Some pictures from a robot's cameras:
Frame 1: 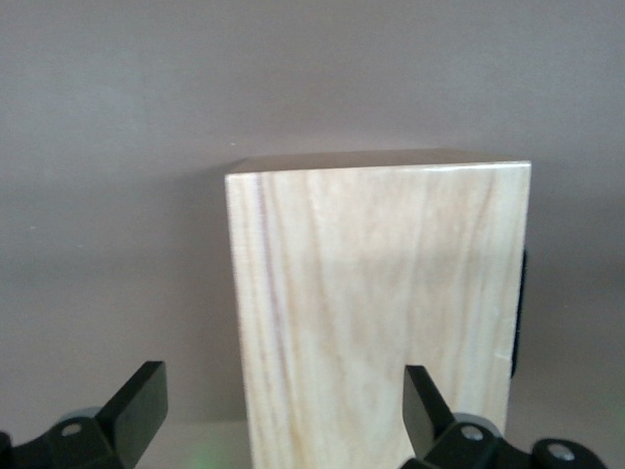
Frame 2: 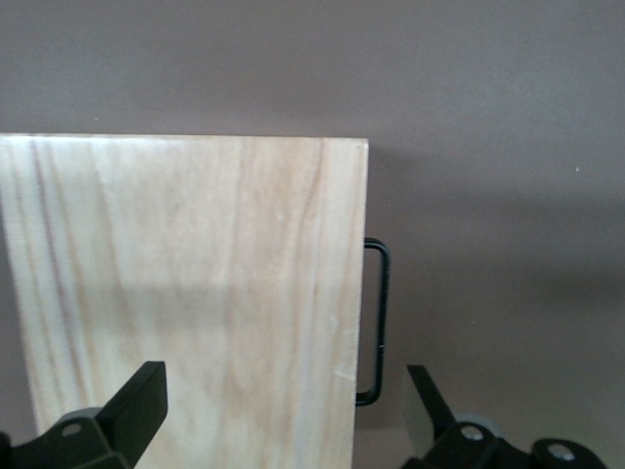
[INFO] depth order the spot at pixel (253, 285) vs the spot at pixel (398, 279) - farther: the spot at pixel (398, 279)
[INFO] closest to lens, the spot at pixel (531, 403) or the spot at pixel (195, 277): the spot at pixel (195, 277)
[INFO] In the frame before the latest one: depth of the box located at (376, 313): 14.5 in
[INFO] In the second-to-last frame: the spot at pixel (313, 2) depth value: 19.3 in
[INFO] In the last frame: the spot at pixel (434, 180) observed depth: 19.8 in
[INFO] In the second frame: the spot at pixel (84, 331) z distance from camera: 12.0 in
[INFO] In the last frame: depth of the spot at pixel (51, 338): 12.0 in
